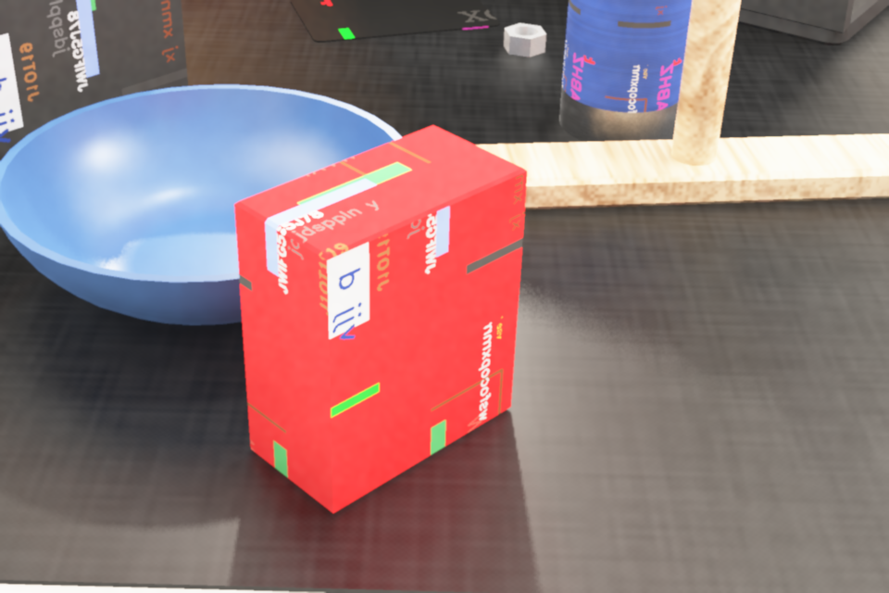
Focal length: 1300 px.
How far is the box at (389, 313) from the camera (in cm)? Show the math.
Real size ≈ 8.1 cm
Edge pixels: (378, 146), (400, 473)
Size in the image = √((400 − 378)² + (473 − 146)²) = 328 px
Depth = focal length × real size ÷ size in the image = 1300 × 8.1 ÷ 328 = 32.1 cm
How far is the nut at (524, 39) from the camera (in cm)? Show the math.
Real size ≈ 1.7 cm
Edge pixels: (504, 38), (544, 41)
Size in the image = √((544 − 504)² + (41 − 38)²) = 40 px
Depth = focal length × real size ÷ size in the image = 1300 × 1.7 ÷ 40 = 55.2 cm
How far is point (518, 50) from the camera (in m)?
0.556
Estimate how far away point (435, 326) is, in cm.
31.1
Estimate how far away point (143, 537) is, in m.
0.305
